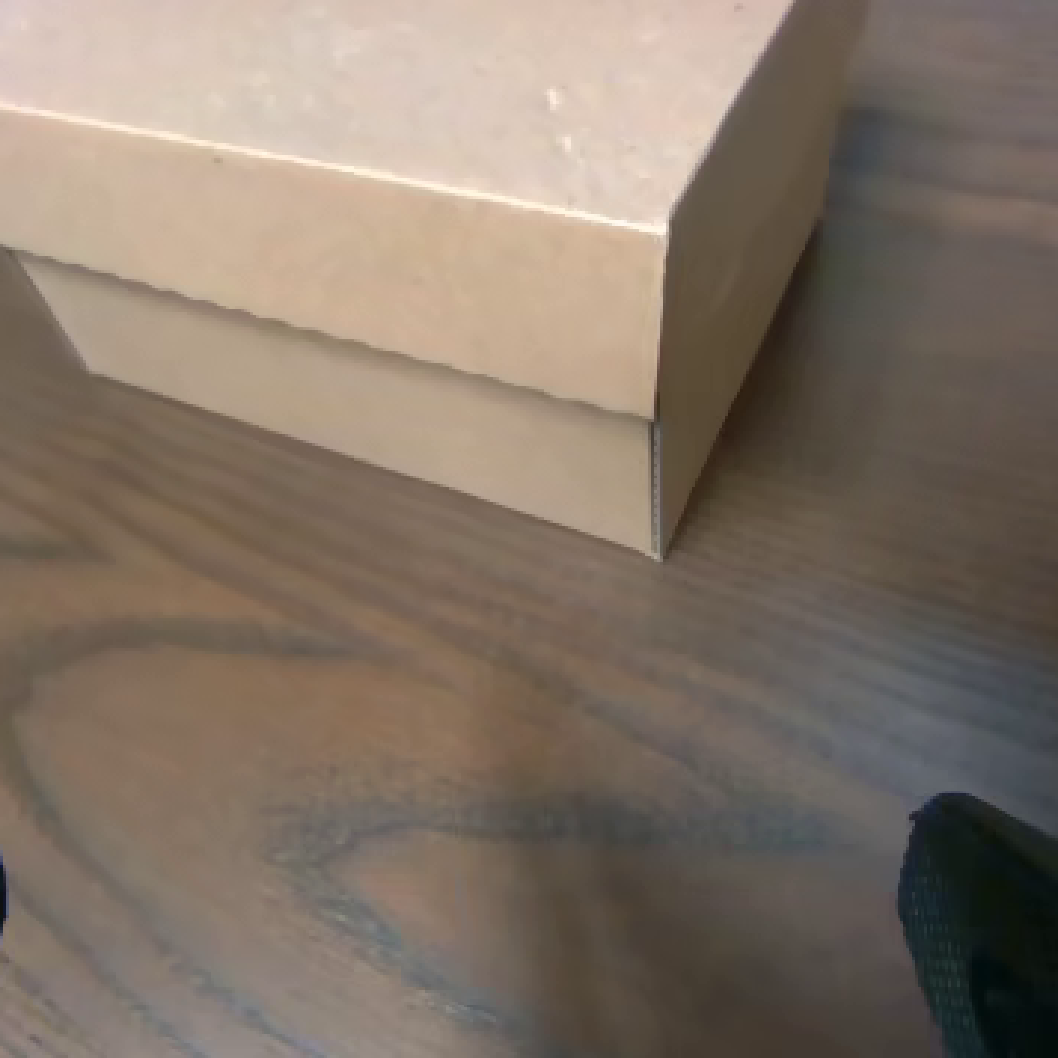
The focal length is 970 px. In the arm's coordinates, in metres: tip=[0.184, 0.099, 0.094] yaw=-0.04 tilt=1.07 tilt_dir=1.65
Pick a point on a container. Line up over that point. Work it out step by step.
Container: pixel (387, 194)
Going straight down, the gripper lands at: (552, 1037)
Offset right in the picture ≈ -0.011 m
Offset up in the picture ≈ 0.117 m
Picture right, in the arm's axes = (cos(yaw), sin(yaw)) = (cos(-0.04), sin(-0.04)) = (0.999, -0.040)
Picture up, in the arm's axes = (-sin(yaw), cos(yaw)) = (0.040, 0.999)
Move = offset right × picture right + offset up × picture up = -0.011 × (0.999, -0.040) + 0.117 × (0.040, 0.999) = (-0.006, 0.117) m
Target = tip + move = (0.184, 0.099) + (-0.006, 0.117) = (0.178, 0.216) m
Distance to move = √((-0.006)² + 0.117²) = 0.117 m
Lined up already (within 0.02 m)? 0.117 ≥ 0.02, so no
